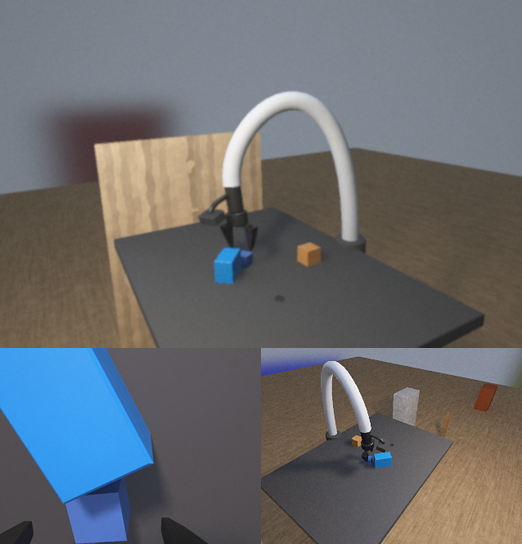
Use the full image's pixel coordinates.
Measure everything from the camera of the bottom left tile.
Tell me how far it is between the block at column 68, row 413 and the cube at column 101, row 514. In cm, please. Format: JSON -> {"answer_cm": 6.8}
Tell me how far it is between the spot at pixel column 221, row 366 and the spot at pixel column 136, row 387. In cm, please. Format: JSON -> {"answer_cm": 5.0}
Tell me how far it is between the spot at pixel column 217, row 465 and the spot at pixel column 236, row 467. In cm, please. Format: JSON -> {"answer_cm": 1.2}
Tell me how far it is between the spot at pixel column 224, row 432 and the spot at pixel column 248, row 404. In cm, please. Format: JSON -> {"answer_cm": 2.0}
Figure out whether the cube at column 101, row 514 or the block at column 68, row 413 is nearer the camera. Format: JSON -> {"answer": "block"}
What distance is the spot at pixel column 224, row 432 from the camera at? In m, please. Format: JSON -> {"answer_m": 0.140}
